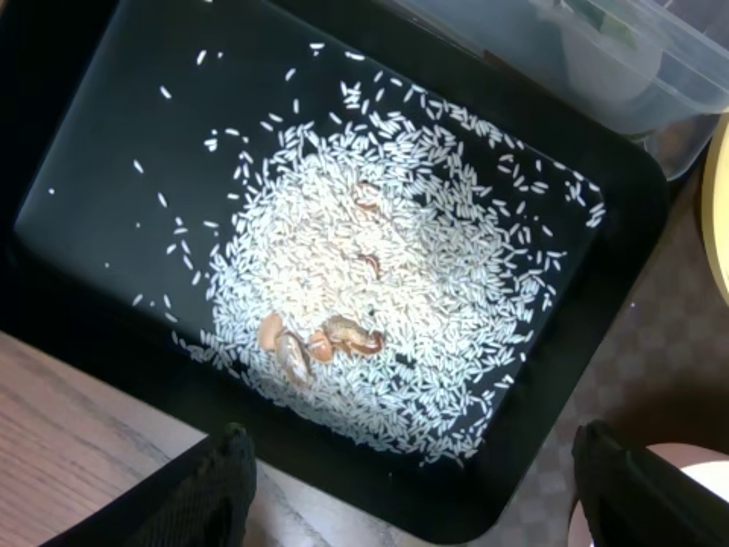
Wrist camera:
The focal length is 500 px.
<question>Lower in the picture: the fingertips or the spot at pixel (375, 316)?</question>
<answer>The fingertips.</answer>
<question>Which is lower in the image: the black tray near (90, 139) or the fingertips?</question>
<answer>The fingertips.</answer>
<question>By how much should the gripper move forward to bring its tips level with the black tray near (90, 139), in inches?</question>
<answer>6 inches.</answer>
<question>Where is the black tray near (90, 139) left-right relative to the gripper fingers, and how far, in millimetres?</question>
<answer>Left 150 millimetres.</answer>
